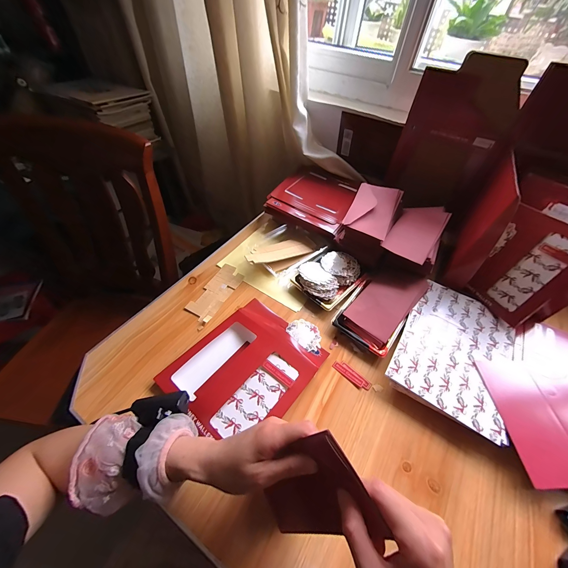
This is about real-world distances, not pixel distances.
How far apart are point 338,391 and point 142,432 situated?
0.962 feet

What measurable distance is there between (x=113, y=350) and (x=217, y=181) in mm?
886

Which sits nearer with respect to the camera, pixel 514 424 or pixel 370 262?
pixel 514 424

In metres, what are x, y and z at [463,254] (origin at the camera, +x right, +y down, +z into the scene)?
(0.359, -0.058, 0.512)

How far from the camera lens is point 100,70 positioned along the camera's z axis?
36.96 inches

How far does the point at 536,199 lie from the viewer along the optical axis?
49.4 cm

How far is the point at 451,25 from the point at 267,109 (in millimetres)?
645

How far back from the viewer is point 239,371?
1.392ft

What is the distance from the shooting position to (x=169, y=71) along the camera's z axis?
900 millimetres

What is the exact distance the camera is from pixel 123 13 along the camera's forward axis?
2.500ft

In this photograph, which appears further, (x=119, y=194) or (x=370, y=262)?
(x=119, y=194)

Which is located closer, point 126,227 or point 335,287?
point 335,287

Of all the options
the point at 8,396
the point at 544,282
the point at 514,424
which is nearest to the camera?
the point at 514,424

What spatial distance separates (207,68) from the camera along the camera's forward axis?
792mm

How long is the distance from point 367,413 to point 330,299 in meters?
0.220

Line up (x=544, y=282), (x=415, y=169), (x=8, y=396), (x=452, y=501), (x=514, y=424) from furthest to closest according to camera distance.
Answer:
(x=8, y=396) → (x=415, y=169) → (x=544, y=282) → (x=514, y=424) → (x=452, y=501)

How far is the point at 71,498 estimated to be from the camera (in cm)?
28.0

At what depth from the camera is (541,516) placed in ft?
1.127

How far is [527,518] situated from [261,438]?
38.8cm

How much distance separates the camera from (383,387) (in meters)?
0.443

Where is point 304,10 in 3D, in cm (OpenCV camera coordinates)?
(4.8, -62.2, 58.2)

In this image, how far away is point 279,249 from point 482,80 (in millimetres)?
525

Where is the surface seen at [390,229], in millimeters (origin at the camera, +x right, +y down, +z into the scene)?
(245, -126, 591)
